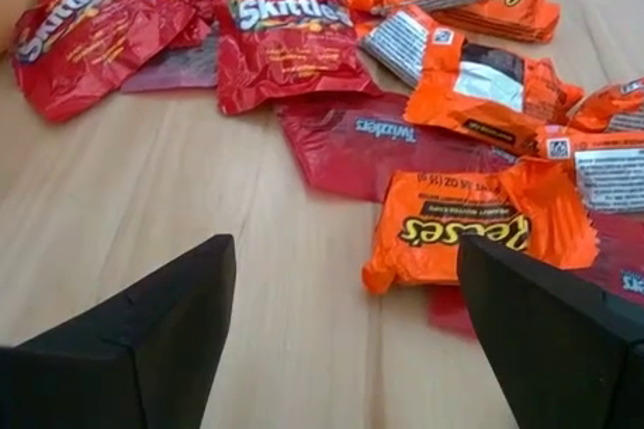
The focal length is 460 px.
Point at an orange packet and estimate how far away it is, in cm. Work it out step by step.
Location: (518, 206)
Endpoints: (375, 234), (584, 208)
Apparent span = √((584 − 375)² + (234 − 208)²) = 211 px
Real span ≈ 6.6 cm
Distance from the camera = focal length × real span / apparent span = 460 × 6.6 / 211 = 14.4 cm
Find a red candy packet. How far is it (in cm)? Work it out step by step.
Location: (355, 142)
Endpoints: (293, 150), (482, 144)
Apparent span = √((482 − 293)² + (150 − 144)²) = 189 px
Real span ≈ 7.8 cm
Distance from the camera = focal length × real span / apparent span = 460 × 7.8 / 189 = 19.0 cm
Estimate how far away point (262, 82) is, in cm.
20.0
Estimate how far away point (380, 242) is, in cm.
15.4
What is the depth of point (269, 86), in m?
0.199
